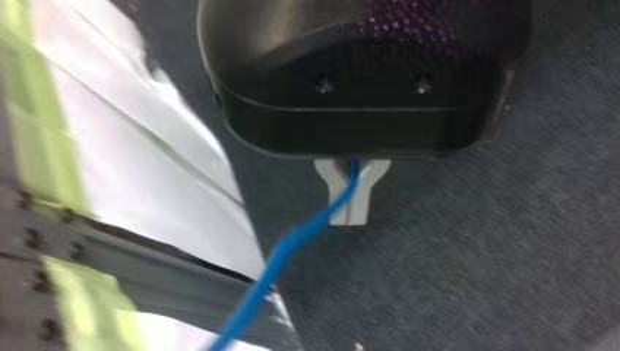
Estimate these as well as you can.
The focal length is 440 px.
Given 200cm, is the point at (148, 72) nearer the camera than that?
Yes.
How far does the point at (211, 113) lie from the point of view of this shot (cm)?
82
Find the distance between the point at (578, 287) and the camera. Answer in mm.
451
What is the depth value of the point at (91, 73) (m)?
0.51
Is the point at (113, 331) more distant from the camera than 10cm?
Yes.
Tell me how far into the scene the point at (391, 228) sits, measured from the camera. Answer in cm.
54
